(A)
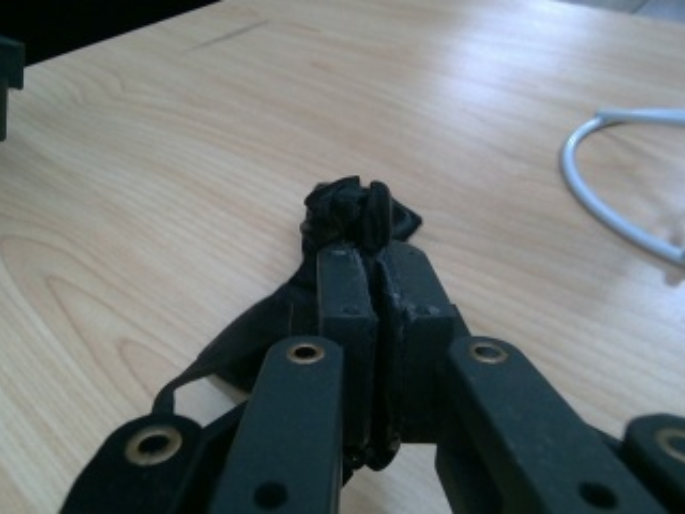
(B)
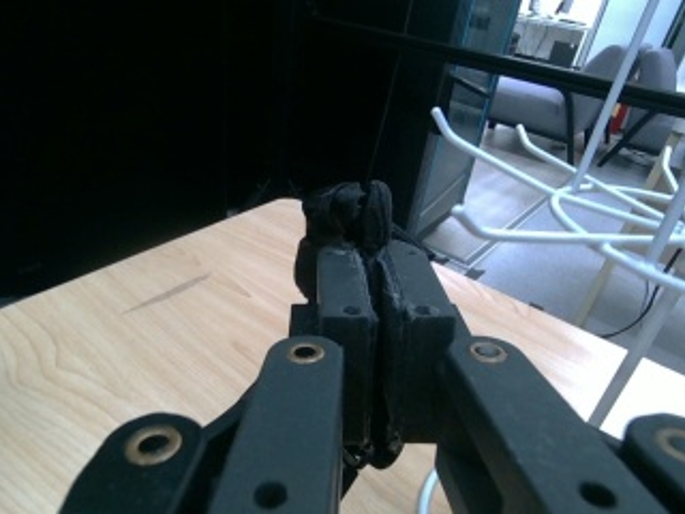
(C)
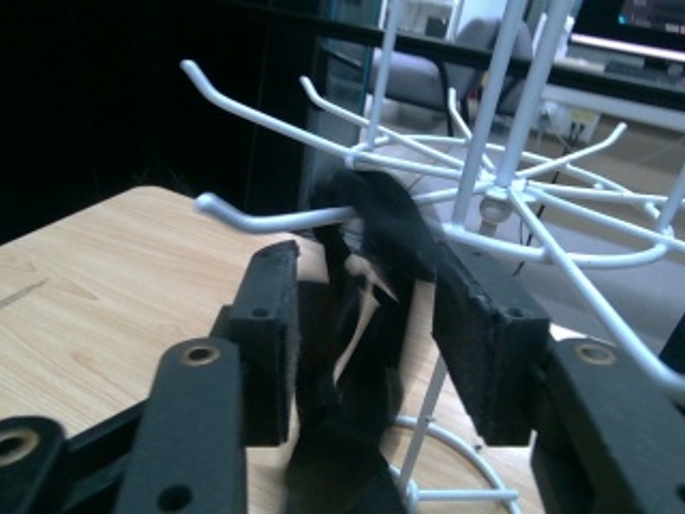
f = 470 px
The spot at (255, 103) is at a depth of 1235mm.
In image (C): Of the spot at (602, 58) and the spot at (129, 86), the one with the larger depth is the spot at (602, 58).
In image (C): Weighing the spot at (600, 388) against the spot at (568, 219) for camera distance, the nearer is the spot at (600, 388).
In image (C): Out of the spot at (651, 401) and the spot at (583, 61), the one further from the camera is the spot at (583, 61).
